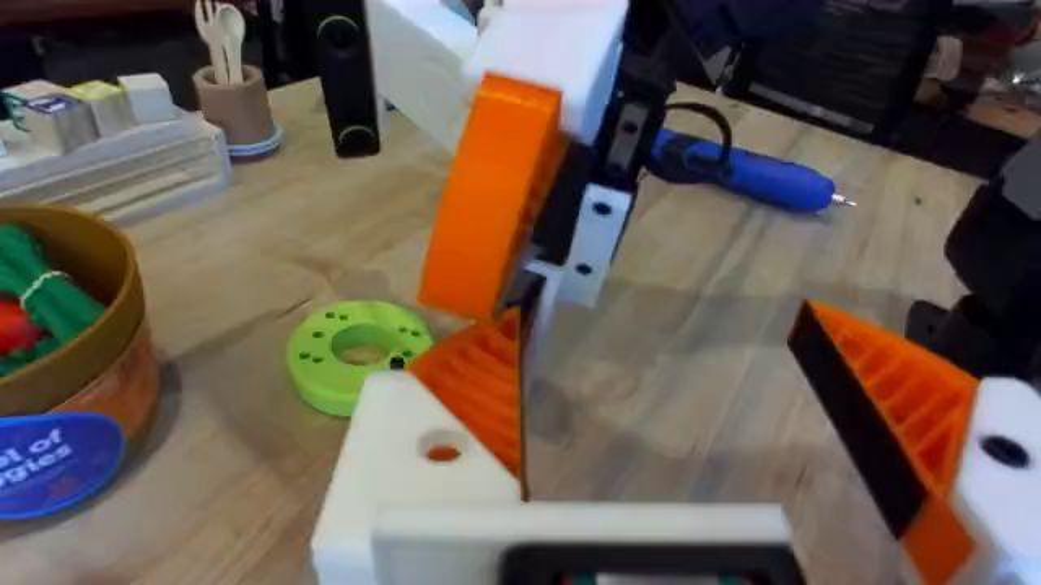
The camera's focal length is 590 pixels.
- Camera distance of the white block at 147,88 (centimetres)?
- Depth: 47 cm.
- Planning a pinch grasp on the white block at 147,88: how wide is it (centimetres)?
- I'd estimate 3 cm.
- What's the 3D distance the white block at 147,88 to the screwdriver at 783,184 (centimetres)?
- It comes to 58 cm.
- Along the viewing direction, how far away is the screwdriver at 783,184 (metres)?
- It's roughly 0.60 m from the lens.
